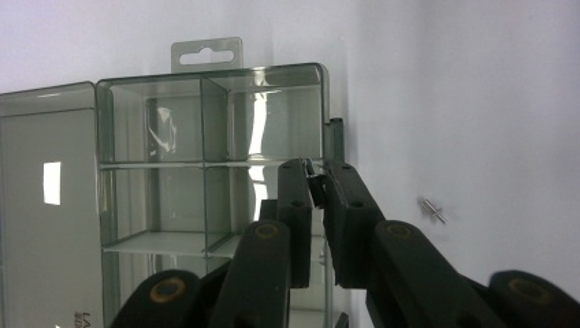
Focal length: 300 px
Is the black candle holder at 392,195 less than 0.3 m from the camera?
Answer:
not visible
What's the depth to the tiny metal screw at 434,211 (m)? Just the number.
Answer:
0.173
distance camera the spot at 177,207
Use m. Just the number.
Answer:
0.204
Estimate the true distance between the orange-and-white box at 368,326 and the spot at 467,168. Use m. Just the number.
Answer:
not in this picture
